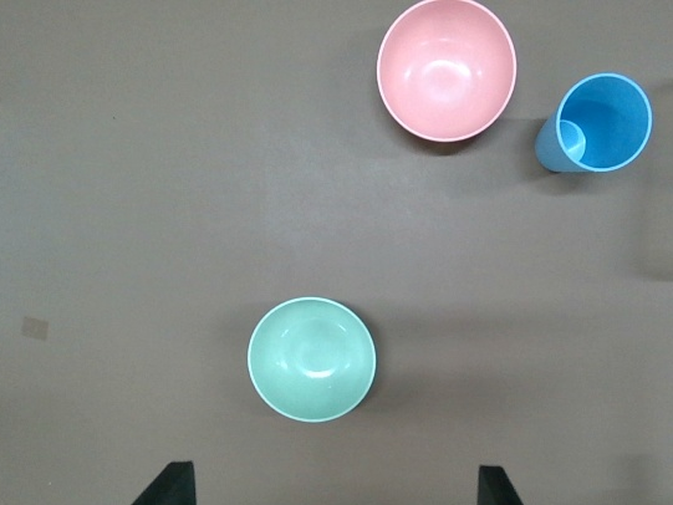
### Left or right of the claw is the green bowl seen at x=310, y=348? Answer in a sentence.
To center on the green bowl, the arm must translate left.

### How far forward is the green bowl, measured from the fingertips along where the gripper points in mm? Roughly is fine. Answer in a sentence.
The green bowl lies ahead of the gripper tips, along the gripper axis, by 393mm.

